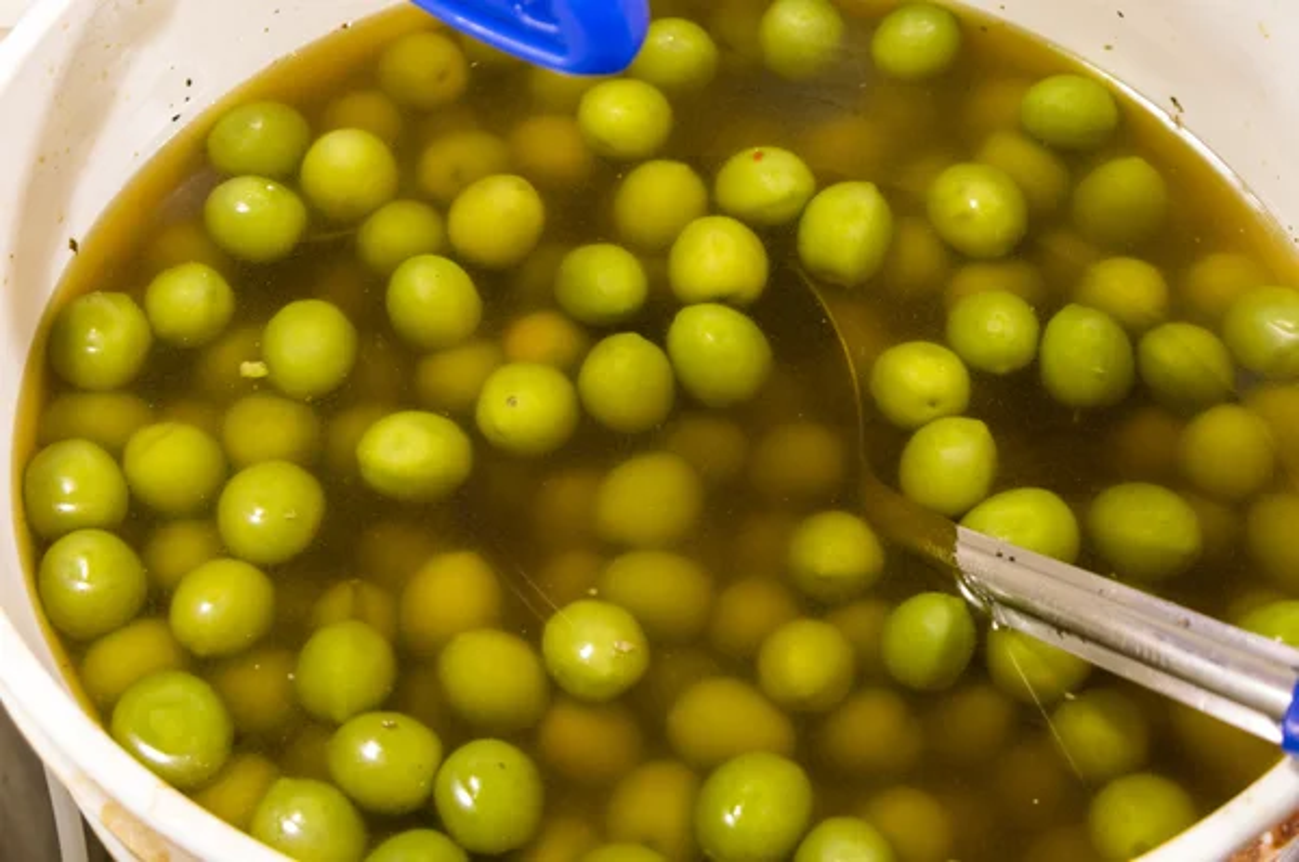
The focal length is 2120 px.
<question>Depth estimate for the glossy olive skin located at (490, 798), please.</question>
<answer>38.0 cm</answer>
<question>Can you tell how far the green olive located at (174, 728) is from the camera?</question>
<answer>38.4 cm</answer>
<question>Depth reading at the spot at pixel (340, 403)?</question>
<answer>43.8 cm</answer>
<question>Along the viewing direction, how far away is the spot at pixel (1295, 183)?</question>
<answer>46.3 cm</answer>
<question>depth from camera for the spot at pixel (1129, 347)</question>
<answer>43.8 cm</answer>
<question>Distance of the glossy olive skin located at (490, 798) relative to the green olive located at (174, 728)?</question>
<answer>5.9 cm</answer>
<question>Report the depth value at the spot at pixel (1163, 328).</question>
<answer>44.3 cm</answer>
